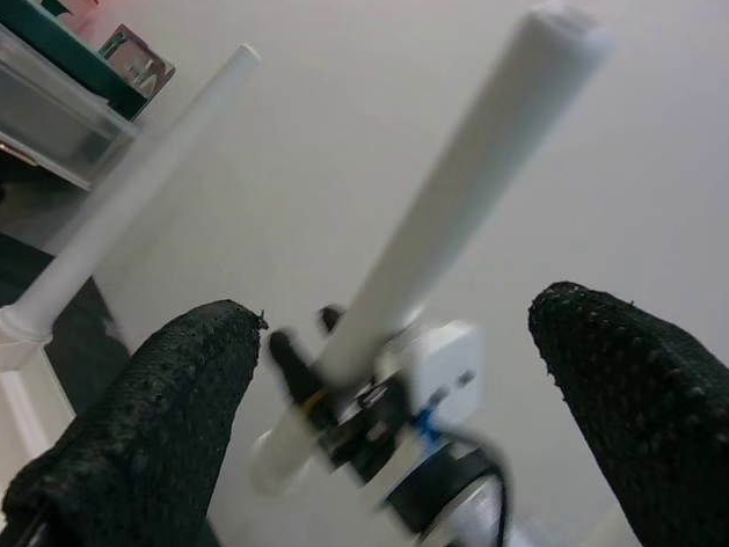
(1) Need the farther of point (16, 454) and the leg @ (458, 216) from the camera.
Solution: Point (16, 454).
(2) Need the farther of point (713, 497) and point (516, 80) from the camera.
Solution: Point (516, 80).
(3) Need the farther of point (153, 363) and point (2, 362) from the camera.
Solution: Point (2, 362).
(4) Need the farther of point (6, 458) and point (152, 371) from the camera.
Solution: Point (6, 458).
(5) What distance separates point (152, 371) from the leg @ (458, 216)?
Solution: 16 cm.
